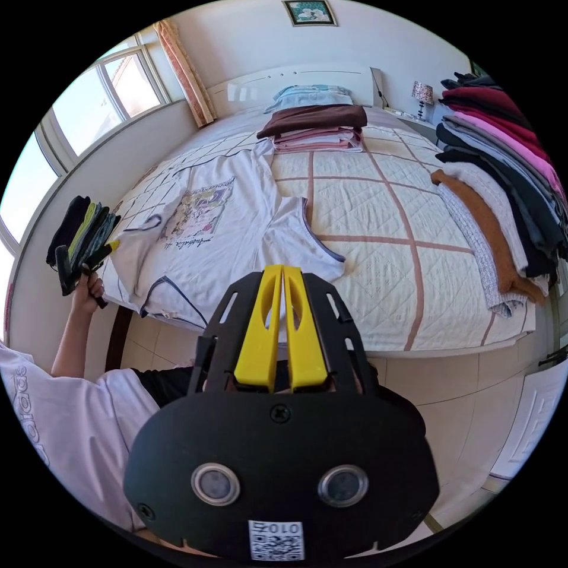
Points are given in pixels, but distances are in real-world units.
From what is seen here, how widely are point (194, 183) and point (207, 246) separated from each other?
35.8cm

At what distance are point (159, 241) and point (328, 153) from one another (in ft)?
1.807

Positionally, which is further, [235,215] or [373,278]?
[235,215]

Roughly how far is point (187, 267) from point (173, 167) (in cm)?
90.4

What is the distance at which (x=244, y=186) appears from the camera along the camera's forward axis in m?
0.375

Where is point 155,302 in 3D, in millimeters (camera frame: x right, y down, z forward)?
(-317, 43, 335)

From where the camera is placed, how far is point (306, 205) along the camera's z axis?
309 millimetres

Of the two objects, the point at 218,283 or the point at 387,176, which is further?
the point at 387,176

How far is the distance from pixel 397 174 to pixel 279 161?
1.130 ft

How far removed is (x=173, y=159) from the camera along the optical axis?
0.814m

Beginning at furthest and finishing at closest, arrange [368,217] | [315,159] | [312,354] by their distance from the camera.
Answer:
[315,159] > [368,217] > [312,354]

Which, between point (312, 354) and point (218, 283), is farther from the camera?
point (218, 283)

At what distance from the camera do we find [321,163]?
0.390 meters

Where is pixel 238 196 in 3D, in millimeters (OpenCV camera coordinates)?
(-108, -207, 358)

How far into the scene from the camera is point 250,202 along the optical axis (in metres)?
0.338

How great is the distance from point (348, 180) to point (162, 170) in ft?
3.683

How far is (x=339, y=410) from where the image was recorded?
0.043 m

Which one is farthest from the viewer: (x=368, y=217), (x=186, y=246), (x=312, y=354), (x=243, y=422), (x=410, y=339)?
(x=186, y=246)

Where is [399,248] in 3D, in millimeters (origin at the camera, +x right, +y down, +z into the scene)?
(189, -59, 233)

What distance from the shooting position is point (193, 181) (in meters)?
0.489

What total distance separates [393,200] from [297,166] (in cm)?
27.1

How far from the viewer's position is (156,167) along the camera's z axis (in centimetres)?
89.5

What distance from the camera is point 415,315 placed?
0.200 meters
